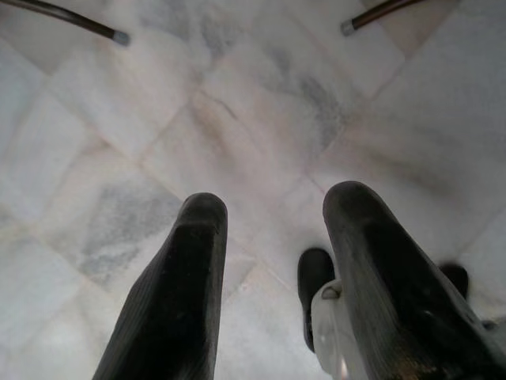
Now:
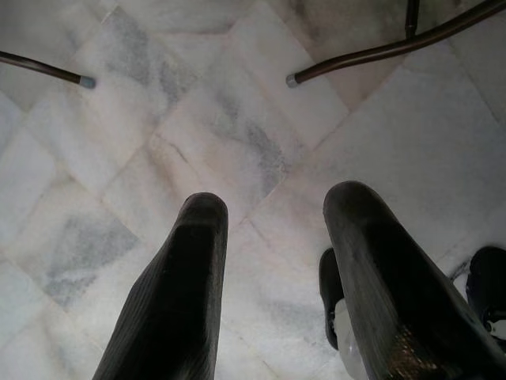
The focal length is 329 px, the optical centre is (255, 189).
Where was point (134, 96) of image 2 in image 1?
[174, 51]
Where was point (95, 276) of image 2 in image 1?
[138, 249]
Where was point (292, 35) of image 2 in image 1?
out of view
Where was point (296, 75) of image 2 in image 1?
[352, 21]
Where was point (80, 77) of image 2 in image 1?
[113, 32]
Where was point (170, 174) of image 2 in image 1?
[218, 133]
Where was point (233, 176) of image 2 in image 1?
[288, 131]
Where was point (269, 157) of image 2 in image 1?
[326, 109]
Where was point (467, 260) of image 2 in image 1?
out of view
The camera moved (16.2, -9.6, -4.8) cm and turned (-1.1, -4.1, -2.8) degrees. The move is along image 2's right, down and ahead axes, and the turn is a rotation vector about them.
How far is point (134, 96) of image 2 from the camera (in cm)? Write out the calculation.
Match in image 1: (174, 51)
Lens distortion: small
Corrected for the turn = (174, 51) rotated by (1.1, 4.1, 2.8) degrees = (205, 42)
Parallax in x = 205 - 134 = 71 px
Pixels from centre = 205 - 255 = -50 px
Depth = (focal length * move right - pixels from centre * move ahead) / parallax = (329 * 16.2 - (-50) * (-4.8)) / 71 = (5329.8 - 240) / 71 = 5089.8 / 71 = 71.7 cm
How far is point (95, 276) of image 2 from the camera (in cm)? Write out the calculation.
Match in image 1: (138, 249)
Lens distortion: small
Corrected for the turn = (138, 249) rotated by (1.1, 4.1, 2.8) degrees = (162, 236)
Parallax in x = 162 - 95 = 67 px
Pixels from centre = 162 - 255 = -93 px
Depth = (focal length * move right - pixels from centre * move ahead) / parallax = (329 * 16.2 - (-93) * (-4.8)) / 67 = (5329.8 - 446.4) / 67 = 4883.4 / 67 = 72.9 cm
